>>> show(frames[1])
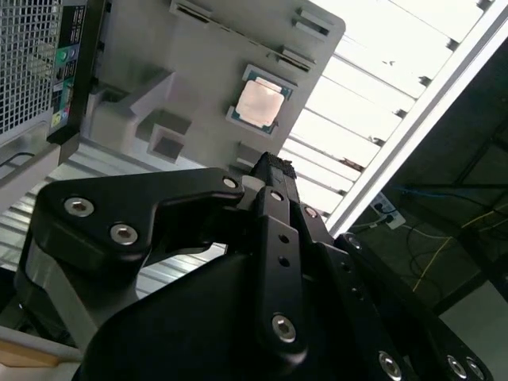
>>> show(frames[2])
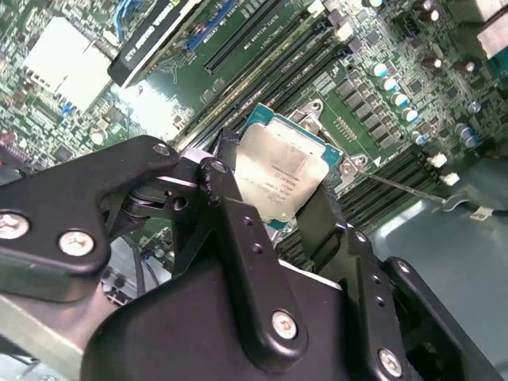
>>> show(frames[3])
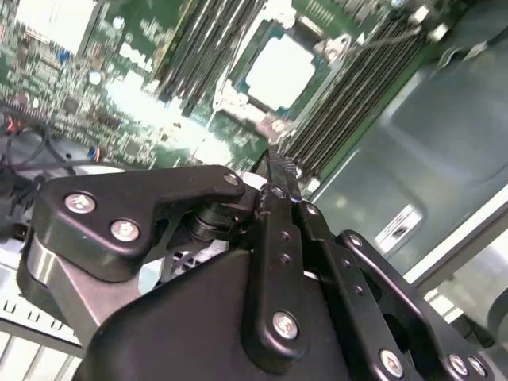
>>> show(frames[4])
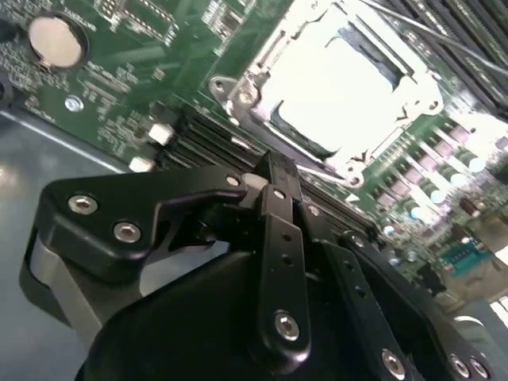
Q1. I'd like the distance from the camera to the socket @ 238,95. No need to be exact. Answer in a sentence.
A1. The depth is 15 cm.

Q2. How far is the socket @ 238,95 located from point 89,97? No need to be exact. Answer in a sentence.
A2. The distance is about 7 cm.

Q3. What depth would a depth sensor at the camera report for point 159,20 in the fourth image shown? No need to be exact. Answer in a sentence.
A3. Point 159,20 in the fourth image shown sits about 13 cm away.

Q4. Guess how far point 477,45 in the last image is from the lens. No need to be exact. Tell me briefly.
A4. Approximately 15 cm.

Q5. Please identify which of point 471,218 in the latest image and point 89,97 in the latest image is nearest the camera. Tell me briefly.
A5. Point 89,97 in the latest image, I think.

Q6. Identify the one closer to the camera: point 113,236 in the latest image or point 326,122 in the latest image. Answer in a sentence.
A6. It's point 113,236 in the latest image.

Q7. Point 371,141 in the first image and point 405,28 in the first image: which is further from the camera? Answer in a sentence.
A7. Point 371,141 in the first image is farther.

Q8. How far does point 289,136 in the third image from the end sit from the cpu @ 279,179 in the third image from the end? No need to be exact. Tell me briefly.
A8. approx 2 cm

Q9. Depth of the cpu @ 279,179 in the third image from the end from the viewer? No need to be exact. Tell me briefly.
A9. Estimated at 15 cm.

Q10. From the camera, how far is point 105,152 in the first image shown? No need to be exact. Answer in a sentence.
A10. It's about 39 cm away.

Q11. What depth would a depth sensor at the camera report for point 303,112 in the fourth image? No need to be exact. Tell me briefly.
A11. Depth: 15 cm.

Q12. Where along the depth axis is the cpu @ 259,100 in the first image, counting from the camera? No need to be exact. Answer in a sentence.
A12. Its depth is about 33 cm.

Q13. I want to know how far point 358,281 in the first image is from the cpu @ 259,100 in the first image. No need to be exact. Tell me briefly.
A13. Best guess: 27 cm.

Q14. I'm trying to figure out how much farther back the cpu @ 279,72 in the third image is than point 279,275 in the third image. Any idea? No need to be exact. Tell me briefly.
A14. Around 17 cm, I think.

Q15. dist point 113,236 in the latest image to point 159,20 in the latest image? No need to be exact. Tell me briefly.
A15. roughly 10 cm

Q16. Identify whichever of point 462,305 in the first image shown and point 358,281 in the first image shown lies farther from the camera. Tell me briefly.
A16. Looks like point 462,305 in the first image shown.

